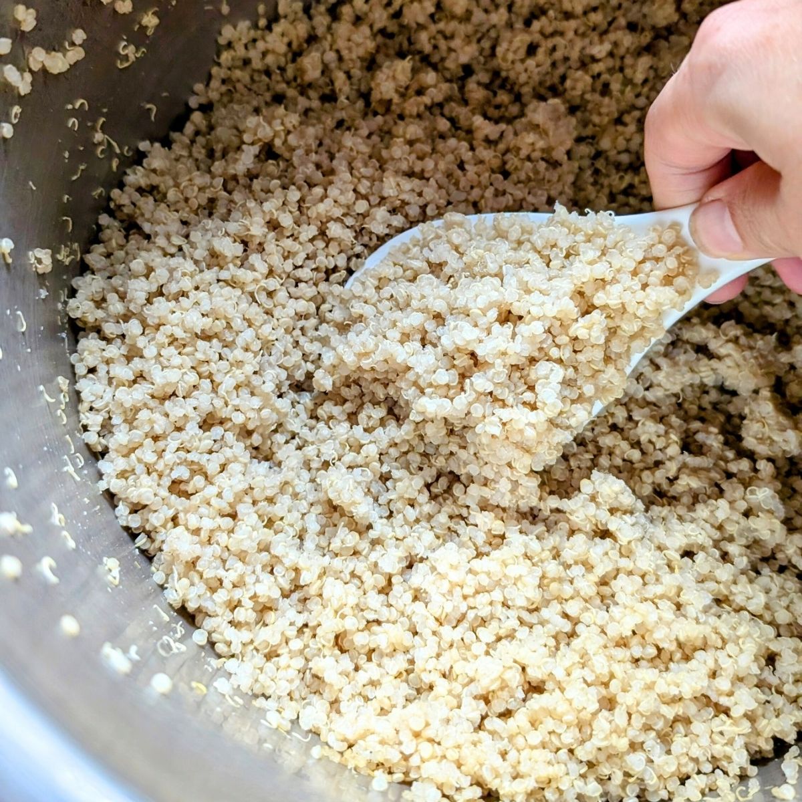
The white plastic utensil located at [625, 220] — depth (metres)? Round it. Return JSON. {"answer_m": 0.32}
